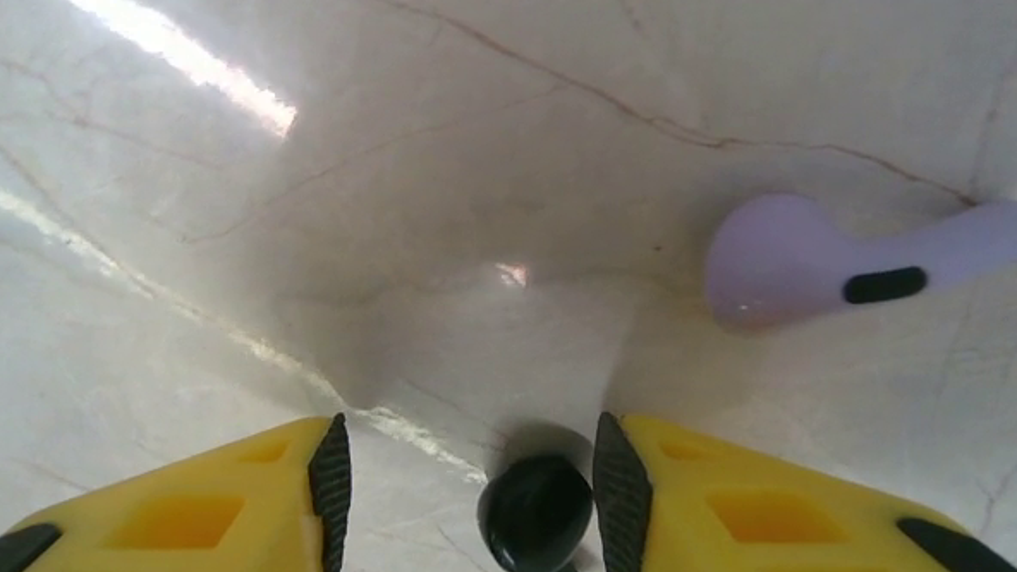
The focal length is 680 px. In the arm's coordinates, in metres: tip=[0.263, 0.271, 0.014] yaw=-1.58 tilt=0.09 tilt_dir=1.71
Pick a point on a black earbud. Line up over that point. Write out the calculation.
Black earbud: pixel (538, 505)
Spot straight below the gripper: (472, 431)
Offset right in the image ≈ 0.009 m
Offset up in the image ≈ -0.007 m
Image right, in the arm's axes = (cos(yaw), sin(yaw)) = (cos(-1.58), sin(-1.58)) = (-0.009, -1.000)
Image up, in the arm's axes = (-sin(yaw), cos(yaw)) = (1.000, -0.009)
Move = offset right · image right + offset up · image up = 0.009 · (-0.009, -1.000) + (-0.007) · (1.000, -0.009) = (-0.007, -0.009) m
New position = tip + move = (0.263, 0.271) + (-0.007, -0.009) = (0.256, 0.262) m
Distance to move = √((-0.007)² + (-0.009)²) = 0.011 m
Already lined up (within 0.02 m)? 0.011 < 0.02, so yes
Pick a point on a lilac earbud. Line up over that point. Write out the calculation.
Lilac earbud: pixel (782, 265)
Spot straight below the gripper: (472, 431)
Offset right in the image ≈ 0.031 m
Offset up in the image ≈ 0.038 m
Image right, in the arm's axes = (cos(yaw), sin(yaw)) = (cos(-1.58), sin(-1.58)) = (-0.009, -1.000)
Image up, in the arm's axes = (-sin(yaw), cos(yaw)) = (1.000, -0.009)
Move = offset right · image right + offset up · image up = 0.031 · (-0.009, -1.000) + 0.038 · (1.000, -0.009) = (0.038, -0.031) m
New position = tip + move = (0.263, 0.271) + (0.038, -0.031) = (0.301, 0.240) m
Distance to move = √(0.038² + (-0.031)²) = 0.049 m
Already lined up (within 0.02 m)? 0.049 ≥ 0.02, so no
